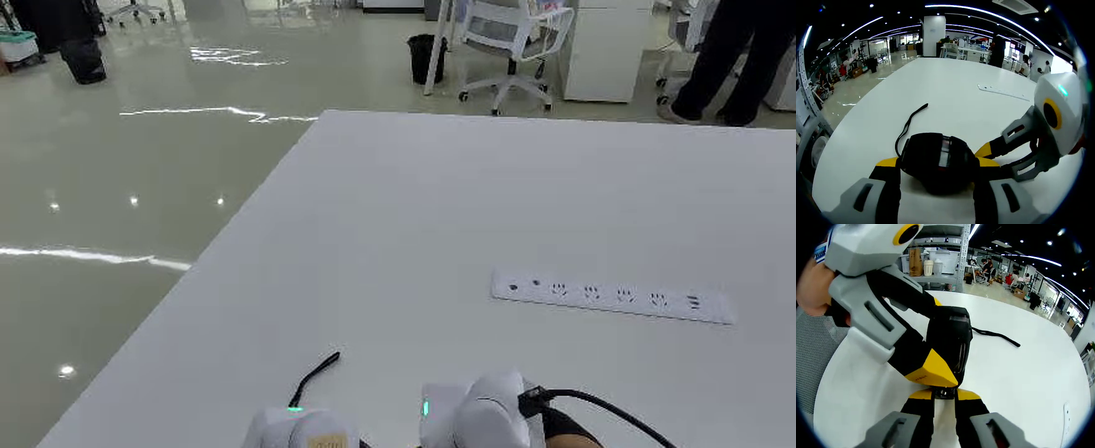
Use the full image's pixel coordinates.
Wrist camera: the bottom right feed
### How far away does the blade hook at <944, 391> sit from the point where this was shot? No need to be exact.
11 centimeters

### Identify whichever of the surface at <948, 377> and the surface at <954, 257> lies farther from the camera.
the surface at <954, 257>

### i need the depth for the surface at <983, 321>
No need to be exact.
25 centimeters

### Can you see whether the surface at <861, 382> or the surface at <1005, 367> is farther from the camera?
the surface at <1005, 367>

### Can you tell me which is farther away, the surface at <891, 265> or the surface at <979, 316>?
the surface at <979, 316>

